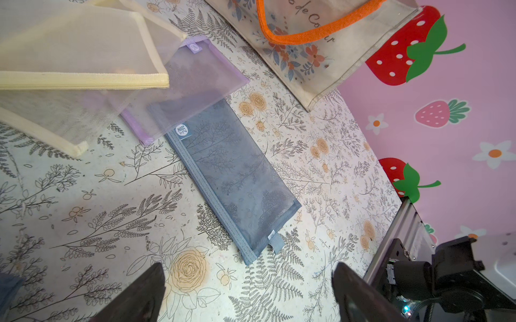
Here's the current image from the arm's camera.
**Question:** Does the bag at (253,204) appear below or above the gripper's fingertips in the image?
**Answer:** above

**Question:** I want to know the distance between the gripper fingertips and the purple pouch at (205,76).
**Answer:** 11.3 inches

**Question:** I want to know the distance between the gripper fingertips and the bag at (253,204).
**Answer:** 6.6 inches

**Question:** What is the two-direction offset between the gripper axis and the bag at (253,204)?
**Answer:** right: 0.1 inches, then down: 3.0 inches

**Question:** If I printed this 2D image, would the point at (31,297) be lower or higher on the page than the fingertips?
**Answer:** lower

